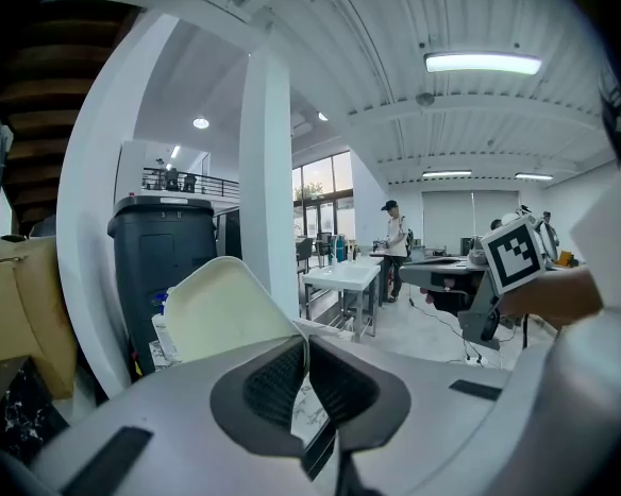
What's the depth to the point at <451, 240>?
[A] 12666 millimetres
[B] 4122 millimetres
[C] 7225 millimetres
[D] 22202 millimetres
B
What's the depth to the point at <161, 233>?
[A] 584 millimetres
[B] 284 millimetres
A
What's the depth to the point at <252, 158>?
[A] 1168 millimetres
[B] 776 millimetres
B
What's the depth to the point at <291, 190>?
[A] 3552 millimetres
[B] 7060 millimetres
[C] 899 millimetres
[D] 1787 millimetres
C
What's the depth to the point at <162, 267>?
[A] 1257 millimetres
[B] 582 millimetres
[C] 2716 millimetres
[D] 269 millimetres
B
What's the depth to the point at <187, 161>?
[A] 8500 millimetres
[B] 4401 millimetres
[C] 16419 millimetres
[D] 2278 millimetres
B
please estimate depth for the point at <286, 164>
[A] 1324 millimetres
[B] 2056 millimetres
[C] 853 millimetres
C
I'm wondering how far the point at <291, 190> is from the point at <187, 161>.
[A] 3007 millimetres
[B] 6081 millimetres
B
